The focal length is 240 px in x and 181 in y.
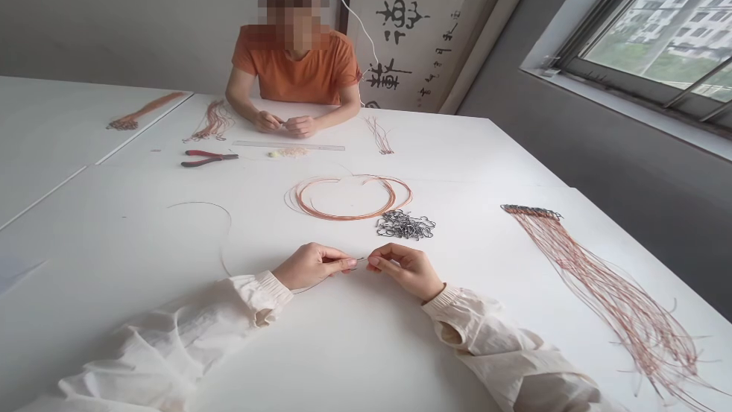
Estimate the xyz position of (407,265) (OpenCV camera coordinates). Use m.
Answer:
(0.062, 0.119, 0.349)

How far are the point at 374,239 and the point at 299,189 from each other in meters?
0.226

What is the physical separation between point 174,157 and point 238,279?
0.502m

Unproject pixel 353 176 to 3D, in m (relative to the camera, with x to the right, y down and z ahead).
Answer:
(-0.033, -0.097, 0.589)

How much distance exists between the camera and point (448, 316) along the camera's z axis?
306 millimetres

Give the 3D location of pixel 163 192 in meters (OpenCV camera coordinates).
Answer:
(-0.412, -0.035, 0.460)

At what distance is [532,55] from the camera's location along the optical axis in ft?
3.726

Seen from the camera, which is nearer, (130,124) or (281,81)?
(130,124)

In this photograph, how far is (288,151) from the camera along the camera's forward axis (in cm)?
64.5

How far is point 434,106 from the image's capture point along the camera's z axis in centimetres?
177.1

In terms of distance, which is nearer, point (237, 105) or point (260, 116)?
point (260, 116)

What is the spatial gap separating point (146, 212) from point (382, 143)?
63.9 cm

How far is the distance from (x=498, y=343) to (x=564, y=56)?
1512mm

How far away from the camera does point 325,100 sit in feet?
3.009

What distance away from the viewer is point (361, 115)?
0.909 m

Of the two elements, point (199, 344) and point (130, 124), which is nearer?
point (199, 344)

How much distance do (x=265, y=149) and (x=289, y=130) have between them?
11.4 cm

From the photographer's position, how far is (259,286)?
10.79 inches

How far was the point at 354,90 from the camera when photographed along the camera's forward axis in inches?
33.34

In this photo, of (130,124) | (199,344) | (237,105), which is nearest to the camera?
(199,344)

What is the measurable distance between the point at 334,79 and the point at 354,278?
0.862 meters

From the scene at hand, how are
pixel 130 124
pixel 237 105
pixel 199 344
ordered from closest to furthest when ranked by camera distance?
pixel 199 344, pixel 130 124, pixel 237 105

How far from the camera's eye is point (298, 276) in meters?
0.297
